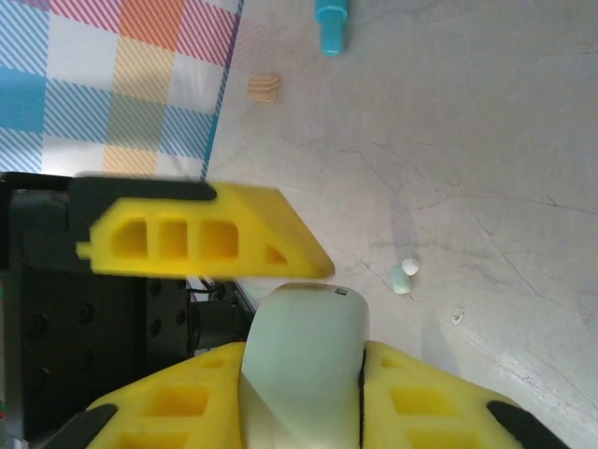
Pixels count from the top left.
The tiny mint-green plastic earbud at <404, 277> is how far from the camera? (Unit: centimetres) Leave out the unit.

27.5

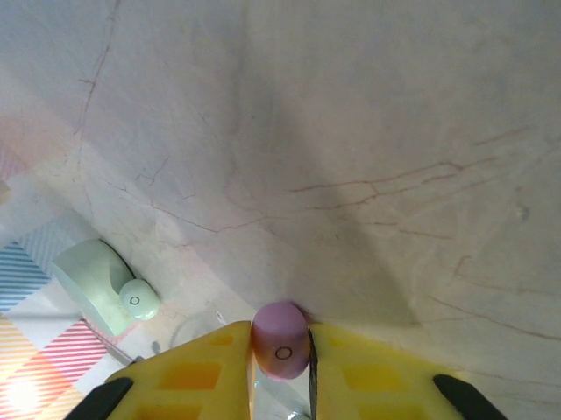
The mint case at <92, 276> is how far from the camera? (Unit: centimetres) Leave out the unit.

16.5

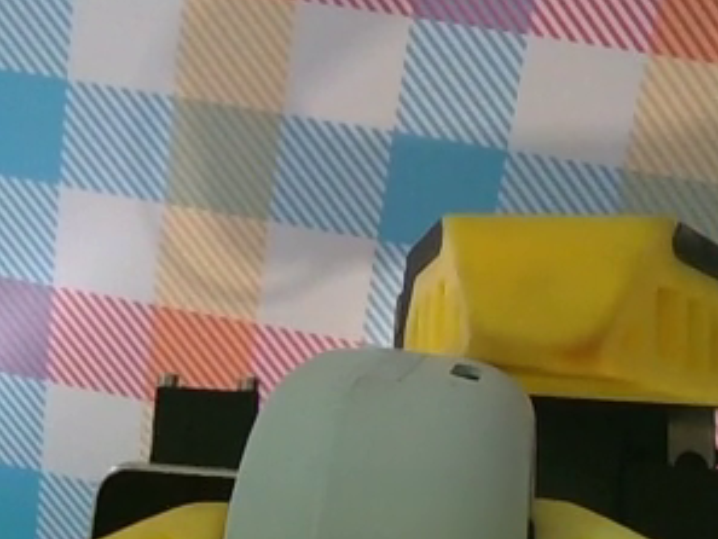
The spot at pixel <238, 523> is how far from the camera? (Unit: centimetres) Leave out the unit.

8.0

